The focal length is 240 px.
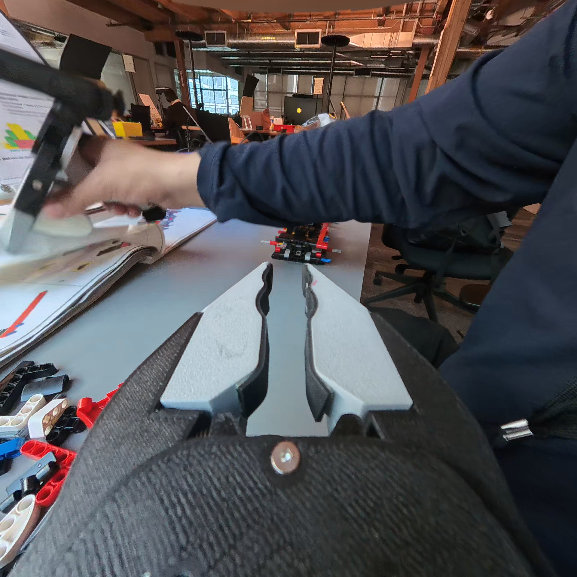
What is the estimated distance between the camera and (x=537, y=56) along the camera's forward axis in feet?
0.626

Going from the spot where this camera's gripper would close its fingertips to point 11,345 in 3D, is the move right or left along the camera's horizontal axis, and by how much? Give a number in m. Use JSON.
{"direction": "left", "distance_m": 0.231}

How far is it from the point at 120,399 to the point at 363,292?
160.6 cm

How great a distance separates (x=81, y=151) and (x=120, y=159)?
43 mm

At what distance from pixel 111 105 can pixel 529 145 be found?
1.252 ft

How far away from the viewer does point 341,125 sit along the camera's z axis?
0.850ft

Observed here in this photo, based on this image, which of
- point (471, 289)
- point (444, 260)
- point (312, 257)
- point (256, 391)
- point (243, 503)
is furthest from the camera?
point (444, 260)

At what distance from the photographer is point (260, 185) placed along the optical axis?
0.262 metres

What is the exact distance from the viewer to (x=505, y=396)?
199mm

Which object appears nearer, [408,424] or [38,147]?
[408,424]

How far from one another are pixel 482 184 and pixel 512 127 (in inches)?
2.00

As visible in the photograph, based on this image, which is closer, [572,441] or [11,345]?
[572,441]

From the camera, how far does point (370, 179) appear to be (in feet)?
0.864

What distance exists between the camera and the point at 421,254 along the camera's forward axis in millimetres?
1058

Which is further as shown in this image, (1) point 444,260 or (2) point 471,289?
(1) point 444,260

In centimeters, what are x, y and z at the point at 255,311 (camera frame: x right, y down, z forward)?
(-1.3, 0.9, 9.5)

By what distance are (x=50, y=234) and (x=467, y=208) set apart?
0.457 m

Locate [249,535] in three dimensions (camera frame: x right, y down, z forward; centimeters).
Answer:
(-0.7, 4.1, 4.0)

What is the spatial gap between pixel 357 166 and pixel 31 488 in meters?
0.343

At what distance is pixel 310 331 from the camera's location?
0.087m

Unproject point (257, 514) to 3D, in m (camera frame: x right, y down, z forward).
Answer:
(-0.005, 0.040, 0.042)

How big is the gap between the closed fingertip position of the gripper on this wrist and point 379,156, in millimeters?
188

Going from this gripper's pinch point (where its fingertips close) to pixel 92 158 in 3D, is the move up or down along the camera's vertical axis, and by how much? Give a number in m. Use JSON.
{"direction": "up", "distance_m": 0.117}

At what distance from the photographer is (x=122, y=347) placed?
0.740ft

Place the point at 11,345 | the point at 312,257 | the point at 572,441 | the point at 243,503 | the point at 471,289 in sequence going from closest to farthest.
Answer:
1. the point at 243,503
2. the point at 572,441
3. the point at 11,345
4. the point at 312,257
5. the point at 471,289

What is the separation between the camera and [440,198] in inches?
10.57

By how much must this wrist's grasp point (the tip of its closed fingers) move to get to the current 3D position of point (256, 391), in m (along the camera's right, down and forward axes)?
(-0.009, 0.046, -0.080)
